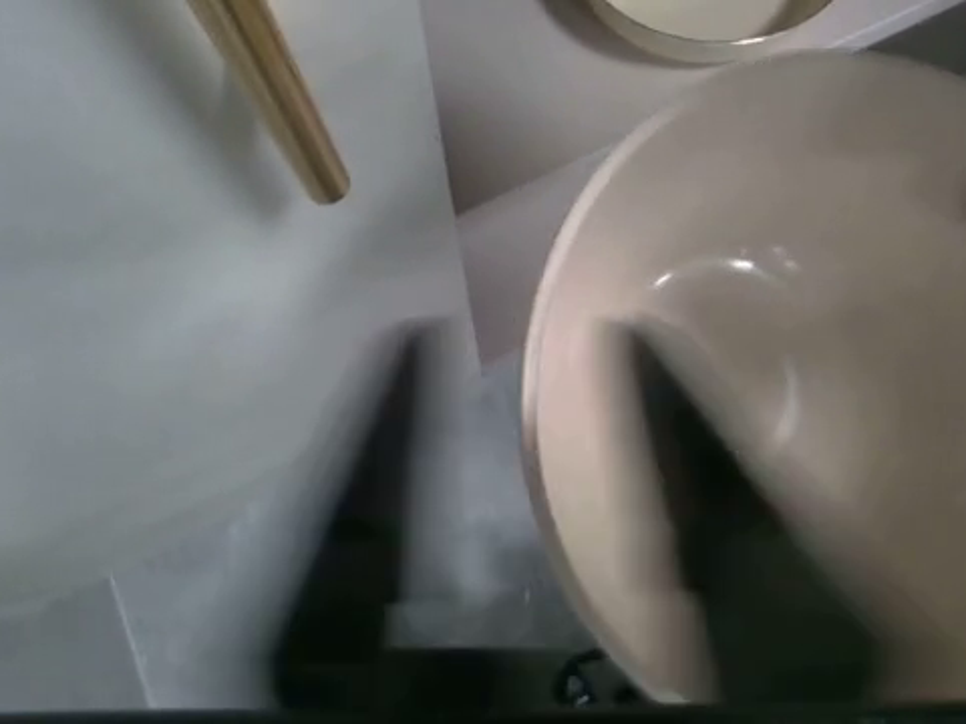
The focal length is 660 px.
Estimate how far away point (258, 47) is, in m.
0.115
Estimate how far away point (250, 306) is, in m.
0.250
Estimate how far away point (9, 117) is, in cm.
12.9
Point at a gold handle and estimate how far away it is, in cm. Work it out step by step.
Location: (272, 91)
Endpoints: (254, 106), (301, 76)
Size in pixels = sqrt((301 - 254)**2 + (106 - 76)**2) = 56 px
Actual size ~ 1.1 cm
Distance from the camera = focal length * actual size / size in pixels = 660 * 1.1 / 56 = 13.0 cm
